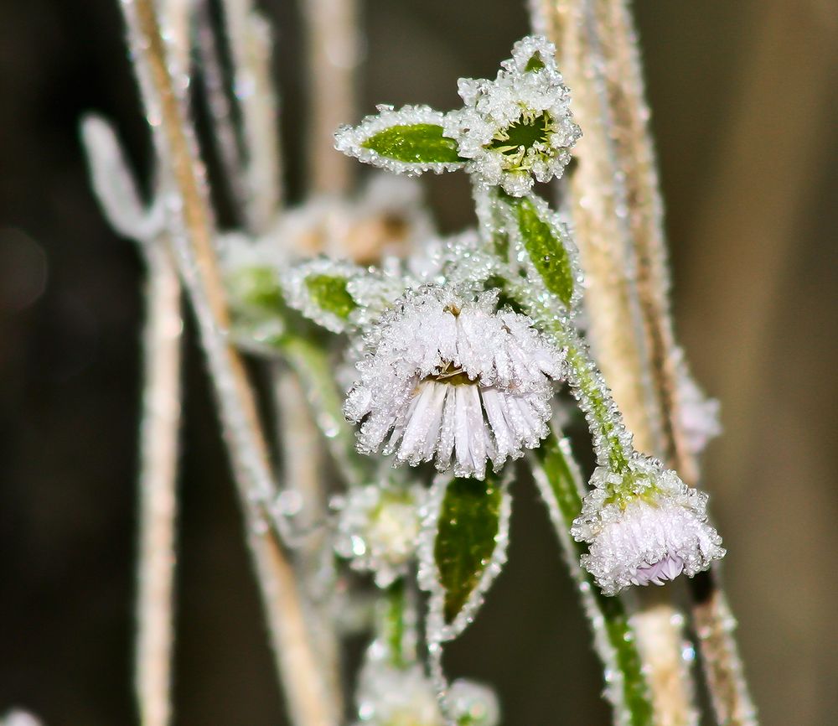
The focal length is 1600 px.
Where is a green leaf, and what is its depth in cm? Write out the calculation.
Location: (465, 538)
Opposite edges: (448, 624), (478, 479)
Size in the image = √((478 − 448)² + (624 − 479)²) = 148 px
Actual size ≈ 1.1 cm
Distance from the camera = focal length × actual size / size in the image = 1600 × 1.1 / 148 = 11.9 cm
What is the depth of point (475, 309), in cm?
11.1
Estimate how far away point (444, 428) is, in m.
0.113
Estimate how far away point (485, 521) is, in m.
0.120
